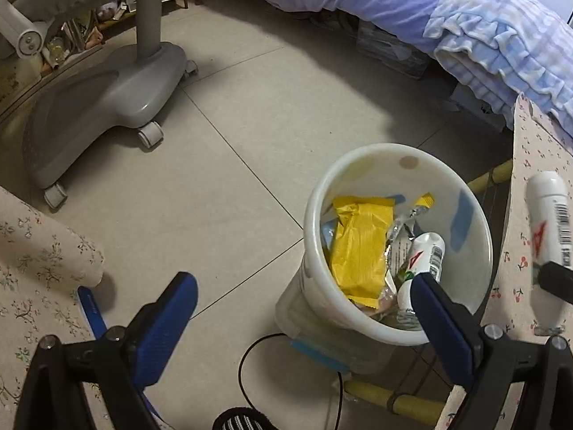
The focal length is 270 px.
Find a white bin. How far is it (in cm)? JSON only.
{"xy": [377, 169], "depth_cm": 27.3}
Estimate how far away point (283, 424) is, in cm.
35.3
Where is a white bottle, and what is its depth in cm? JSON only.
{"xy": [426, 253], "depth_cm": 26.6}
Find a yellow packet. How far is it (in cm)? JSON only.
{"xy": [357, 265], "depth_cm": 25.8}
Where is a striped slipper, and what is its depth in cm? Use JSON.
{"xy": [239, 427], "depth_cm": 31.2}
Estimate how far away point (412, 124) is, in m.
0.728
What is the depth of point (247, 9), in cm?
104.3
